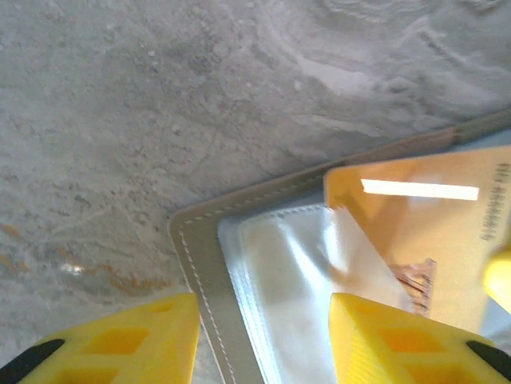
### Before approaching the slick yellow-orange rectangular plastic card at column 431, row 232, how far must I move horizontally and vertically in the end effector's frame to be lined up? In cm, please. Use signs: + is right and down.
[5.0, -2.1]

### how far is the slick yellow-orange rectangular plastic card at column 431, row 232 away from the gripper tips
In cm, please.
5.5

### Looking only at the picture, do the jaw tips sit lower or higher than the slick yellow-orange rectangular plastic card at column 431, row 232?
lower

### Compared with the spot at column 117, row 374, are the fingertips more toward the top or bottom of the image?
top

